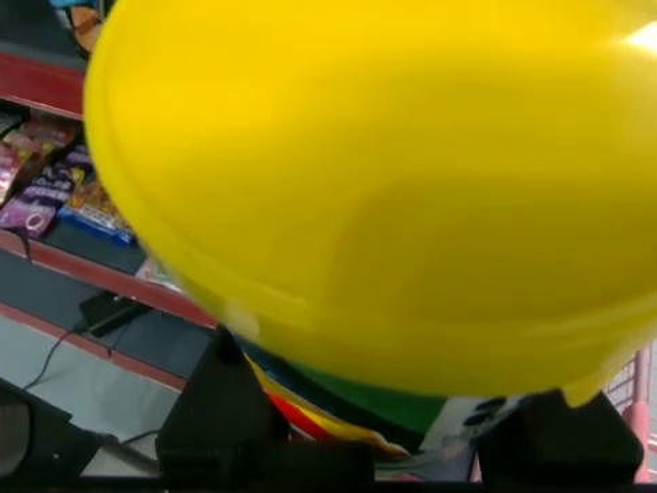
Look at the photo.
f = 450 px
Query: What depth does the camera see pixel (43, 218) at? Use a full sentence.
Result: The camera sees pixel (43, 218) at a depth of 81.4 cm.
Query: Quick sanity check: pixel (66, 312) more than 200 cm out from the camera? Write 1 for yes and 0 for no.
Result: 0
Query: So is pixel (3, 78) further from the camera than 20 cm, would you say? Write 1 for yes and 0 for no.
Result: 1
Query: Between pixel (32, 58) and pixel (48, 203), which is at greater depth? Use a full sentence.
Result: Of the two, pixel (32, 58) and pixel (48, 203), the farther is pixel (48, 203).
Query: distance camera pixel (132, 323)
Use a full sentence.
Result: In this image, the depth of pixel (132, 323) is roughly 115.8 cm.
